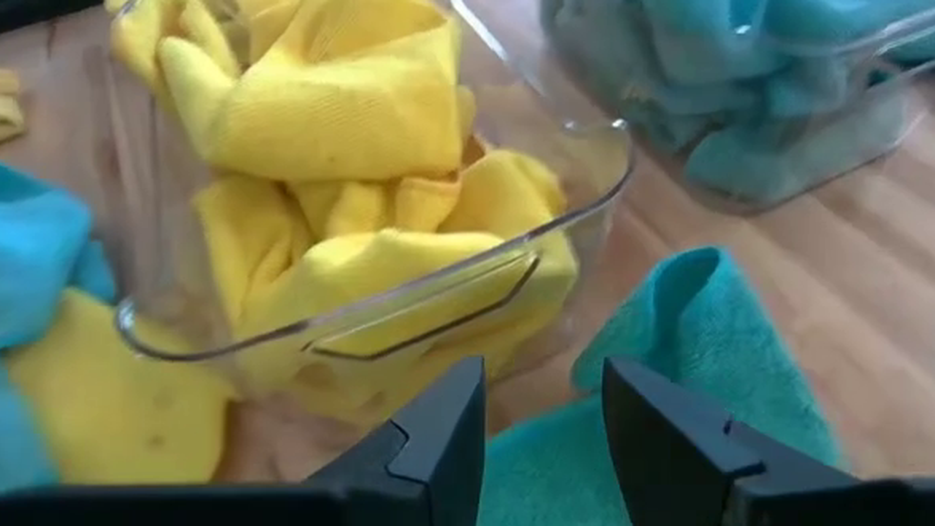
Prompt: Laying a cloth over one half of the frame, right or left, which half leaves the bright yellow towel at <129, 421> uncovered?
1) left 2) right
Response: 2

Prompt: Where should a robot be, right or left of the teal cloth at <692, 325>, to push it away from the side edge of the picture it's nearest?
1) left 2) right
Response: 2

